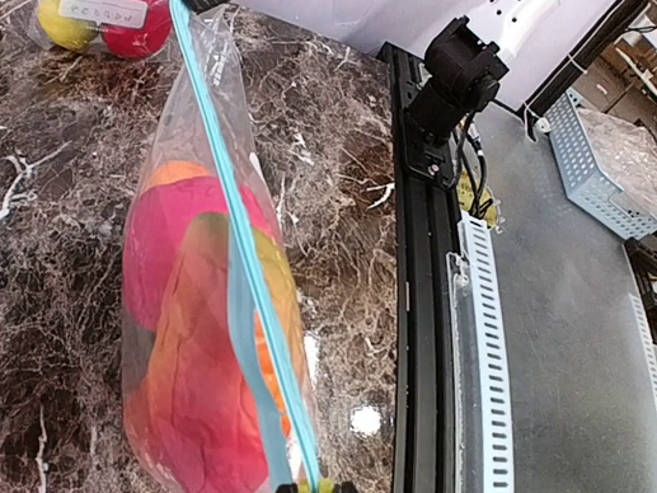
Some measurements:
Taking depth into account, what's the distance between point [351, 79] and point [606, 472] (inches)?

About 22.3 inches apart.

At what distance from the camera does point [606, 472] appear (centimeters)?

Estimated at 37.0 centimeters.

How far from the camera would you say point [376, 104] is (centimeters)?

Roughly 53.4 centimeters from the viewpoint.

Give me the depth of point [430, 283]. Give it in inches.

Roughly 15.8 inches.

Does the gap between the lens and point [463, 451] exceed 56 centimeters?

No.

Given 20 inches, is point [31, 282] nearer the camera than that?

Yes.

